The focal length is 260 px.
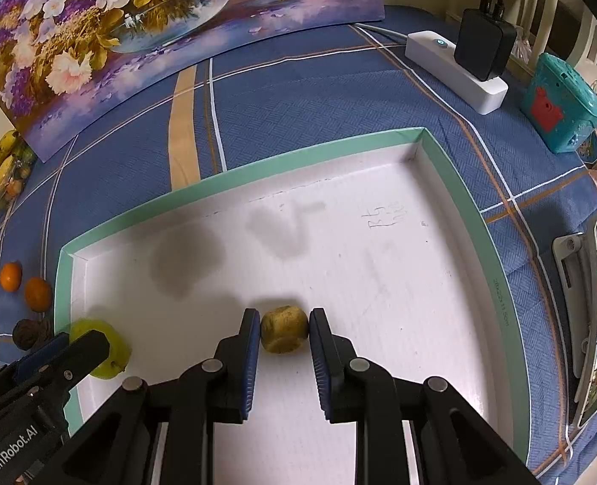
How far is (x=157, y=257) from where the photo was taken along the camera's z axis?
16.3cm

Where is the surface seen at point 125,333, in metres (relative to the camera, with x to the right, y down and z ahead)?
(-0.121, 0.064, 0.146)

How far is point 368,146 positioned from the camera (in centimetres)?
15.0

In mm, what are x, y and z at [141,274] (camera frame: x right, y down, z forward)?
(-112, 22, 161)

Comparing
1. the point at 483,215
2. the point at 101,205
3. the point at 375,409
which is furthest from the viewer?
the point at 101,205

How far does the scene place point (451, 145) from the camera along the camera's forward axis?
0.537ft

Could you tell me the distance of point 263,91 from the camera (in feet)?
0.681

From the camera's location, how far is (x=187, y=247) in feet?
0.535

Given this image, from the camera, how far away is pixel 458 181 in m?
0.126

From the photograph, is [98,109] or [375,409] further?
[98,109]

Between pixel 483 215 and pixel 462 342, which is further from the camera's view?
pixel 483 215

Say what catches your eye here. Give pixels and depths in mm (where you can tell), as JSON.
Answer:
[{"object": "mango", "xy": [114, 352]}, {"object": "small brownish-yellow fruit", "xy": [284, 328], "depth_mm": 116}, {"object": "power strip", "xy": [455, 70], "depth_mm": 174}, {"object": "teal box", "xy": [561, 104]}]

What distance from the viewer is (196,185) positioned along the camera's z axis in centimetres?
14.7

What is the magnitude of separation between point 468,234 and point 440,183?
0.120 ft

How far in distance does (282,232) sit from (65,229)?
0.767 ft

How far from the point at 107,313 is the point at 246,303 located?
0.115m

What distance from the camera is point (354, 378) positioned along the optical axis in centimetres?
7.1

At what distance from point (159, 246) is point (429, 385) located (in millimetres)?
178
